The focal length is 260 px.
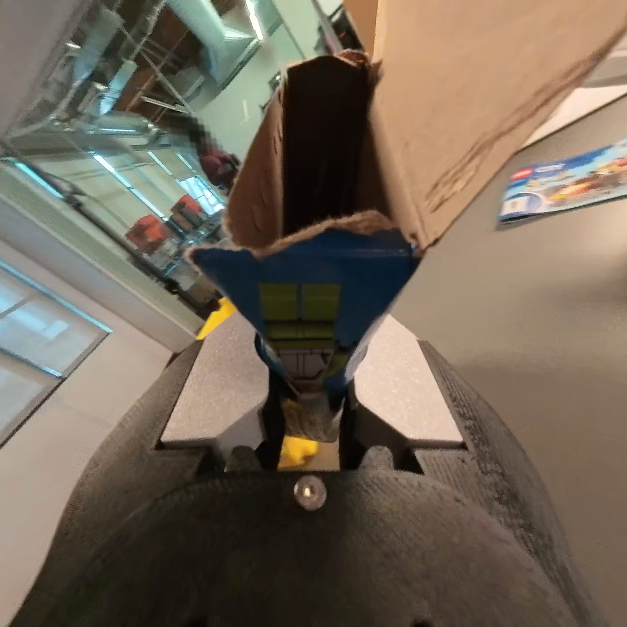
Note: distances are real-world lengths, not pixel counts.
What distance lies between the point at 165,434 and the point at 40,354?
3.374 metres

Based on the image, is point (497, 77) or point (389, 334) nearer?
point (497, 77)

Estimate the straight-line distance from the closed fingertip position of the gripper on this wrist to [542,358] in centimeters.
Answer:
19.0

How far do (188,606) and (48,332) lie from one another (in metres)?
3.546

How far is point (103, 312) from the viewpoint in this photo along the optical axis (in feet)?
9.885

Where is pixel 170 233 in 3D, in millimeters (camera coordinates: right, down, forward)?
(-2088, -1165, 3854)

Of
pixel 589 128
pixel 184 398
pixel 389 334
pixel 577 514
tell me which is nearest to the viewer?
pixel 184 398

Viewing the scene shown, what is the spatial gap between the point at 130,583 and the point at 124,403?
10.837 ft

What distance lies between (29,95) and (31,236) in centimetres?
119.7

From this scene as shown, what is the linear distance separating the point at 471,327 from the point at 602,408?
4.22 inches

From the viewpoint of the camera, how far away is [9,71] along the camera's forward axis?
2.019 m

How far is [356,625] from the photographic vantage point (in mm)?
37

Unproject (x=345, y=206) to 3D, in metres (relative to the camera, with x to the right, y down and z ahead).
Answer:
(0.011, -0.036, 0.088)

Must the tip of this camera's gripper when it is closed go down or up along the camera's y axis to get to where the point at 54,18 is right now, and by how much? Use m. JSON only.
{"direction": "up", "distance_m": 2.100}

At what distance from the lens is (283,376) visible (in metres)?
0.075

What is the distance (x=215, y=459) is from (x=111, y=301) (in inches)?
147.12

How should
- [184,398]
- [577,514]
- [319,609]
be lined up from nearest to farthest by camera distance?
[319,609], [184,398], [577,514]

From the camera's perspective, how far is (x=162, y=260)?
10.912ft

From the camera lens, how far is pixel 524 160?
38.0 centimetres

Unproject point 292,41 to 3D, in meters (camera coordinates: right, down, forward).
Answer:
(-0.355, -4.508, 4.367)

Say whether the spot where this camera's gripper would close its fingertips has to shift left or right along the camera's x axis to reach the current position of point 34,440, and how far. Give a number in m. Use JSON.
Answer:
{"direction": "left", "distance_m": 2.107}

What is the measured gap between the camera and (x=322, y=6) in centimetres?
355.0

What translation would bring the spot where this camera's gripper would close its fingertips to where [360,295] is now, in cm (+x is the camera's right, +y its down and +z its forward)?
(0.9, 1.2, -10.1)

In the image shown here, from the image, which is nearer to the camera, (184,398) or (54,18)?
(184,398)

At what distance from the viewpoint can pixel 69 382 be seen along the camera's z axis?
2.371 m

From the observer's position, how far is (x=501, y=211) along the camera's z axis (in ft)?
1.066

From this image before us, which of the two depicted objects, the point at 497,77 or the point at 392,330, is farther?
the point at 392,330
